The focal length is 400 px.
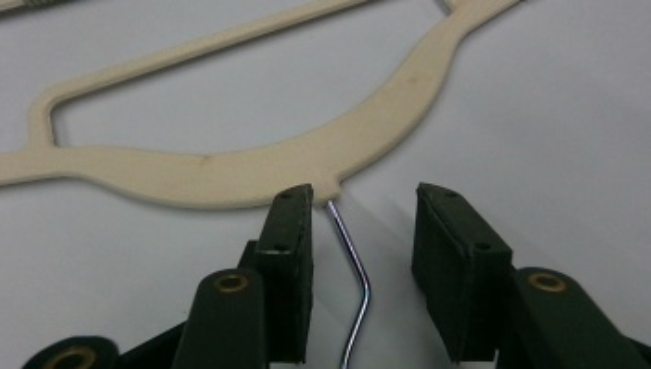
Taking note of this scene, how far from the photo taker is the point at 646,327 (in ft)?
0.320

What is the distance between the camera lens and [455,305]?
70mm

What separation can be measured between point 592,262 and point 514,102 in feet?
0.178

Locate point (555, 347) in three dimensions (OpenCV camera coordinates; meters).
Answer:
(0.030, 0.021, 0.051)

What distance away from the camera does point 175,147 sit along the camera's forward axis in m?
0.126

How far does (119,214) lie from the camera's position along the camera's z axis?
11.6cm

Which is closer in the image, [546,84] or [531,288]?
[531,288]

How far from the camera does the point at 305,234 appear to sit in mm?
79

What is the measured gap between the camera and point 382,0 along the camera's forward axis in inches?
6.05

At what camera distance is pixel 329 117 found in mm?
129

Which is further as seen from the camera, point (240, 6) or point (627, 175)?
point (240, 6)

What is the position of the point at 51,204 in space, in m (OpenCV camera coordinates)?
(-0.081, 0.006, 0.119)

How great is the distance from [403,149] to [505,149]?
31 millimetres

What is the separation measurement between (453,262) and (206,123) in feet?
0.299

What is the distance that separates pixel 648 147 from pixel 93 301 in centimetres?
16.5

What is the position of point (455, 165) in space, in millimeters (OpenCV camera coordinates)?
(39, -6, 120)

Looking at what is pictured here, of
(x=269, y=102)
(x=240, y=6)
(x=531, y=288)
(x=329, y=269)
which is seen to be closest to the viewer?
(x=531, y=288)

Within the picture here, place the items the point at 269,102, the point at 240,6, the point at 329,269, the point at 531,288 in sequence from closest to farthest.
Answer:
1. the point at 531,288
2. the point at 329,269
3. the point at 269,102
4. the point at 240,6

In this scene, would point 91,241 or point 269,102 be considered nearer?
point 91,241

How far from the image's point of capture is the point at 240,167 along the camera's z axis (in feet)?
0.387

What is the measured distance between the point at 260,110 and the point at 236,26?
1.50 inches

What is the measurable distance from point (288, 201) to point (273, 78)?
0.064 m

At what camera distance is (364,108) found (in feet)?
0.421
